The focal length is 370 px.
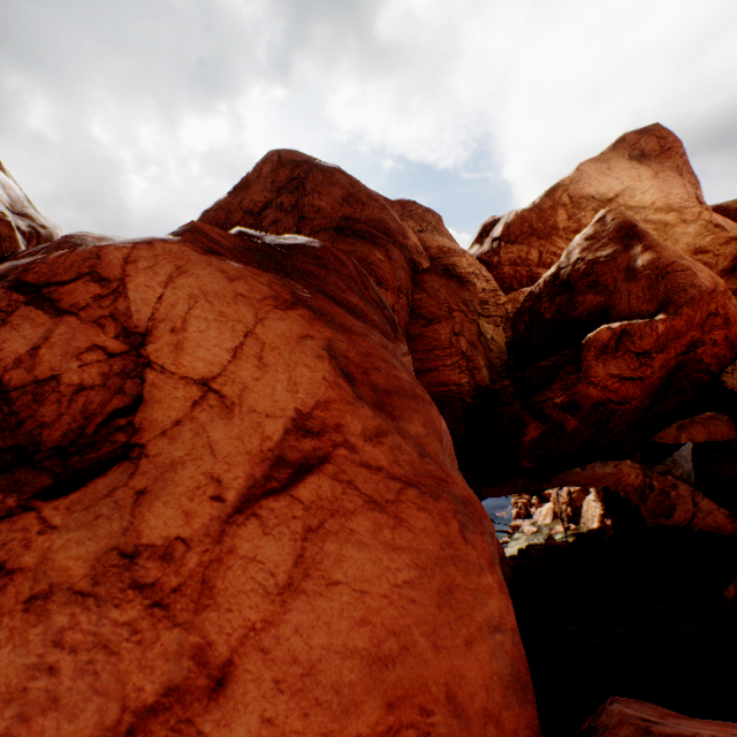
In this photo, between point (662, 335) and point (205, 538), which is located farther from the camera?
point (662, 335)

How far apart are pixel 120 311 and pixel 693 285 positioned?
2101 cm

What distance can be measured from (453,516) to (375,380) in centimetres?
362

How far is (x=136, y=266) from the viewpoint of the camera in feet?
27.3

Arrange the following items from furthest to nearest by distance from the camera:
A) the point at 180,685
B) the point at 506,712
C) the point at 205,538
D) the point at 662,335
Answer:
the point at 662,335
the point at 506,712
the point at 205,538
the point at 180,685

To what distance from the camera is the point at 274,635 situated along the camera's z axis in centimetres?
517

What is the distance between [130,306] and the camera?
771 centimetres

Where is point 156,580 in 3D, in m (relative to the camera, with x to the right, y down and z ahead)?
(-2.89, 2.89, 5.00)

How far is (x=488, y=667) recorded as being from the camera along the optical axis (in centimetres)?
671

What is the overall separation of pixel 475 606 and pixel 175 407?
6.95 m

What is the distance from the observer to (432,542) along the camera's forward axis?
7281 mm

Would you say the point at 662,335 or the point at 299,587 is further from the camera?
the point at 662,335

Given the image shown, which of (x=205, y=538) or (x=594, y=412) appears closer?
(x=205, y=538)

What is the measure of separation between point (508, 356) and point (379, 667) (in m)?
23.9

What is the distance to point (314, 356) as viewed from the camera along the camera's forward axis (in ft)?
27.6

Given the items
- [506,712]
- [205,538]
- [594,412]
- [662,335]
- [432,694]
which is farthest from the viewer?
[594,412]

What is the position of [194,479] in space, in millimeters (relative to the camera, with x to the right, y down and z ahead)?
(-2924, 1862, 6176)

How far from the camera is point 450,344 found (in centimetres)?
2308

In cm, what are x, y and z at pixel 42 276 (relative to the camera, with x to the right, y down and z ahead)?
(-714, -200, 806)

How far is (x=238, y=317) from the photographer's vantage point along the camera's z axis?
834 centimetres

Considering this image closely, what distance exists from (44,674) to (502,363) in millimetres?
25914

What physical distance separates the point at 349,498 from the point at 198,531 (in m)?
2.62

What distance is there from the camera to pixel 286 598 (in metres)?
5.48
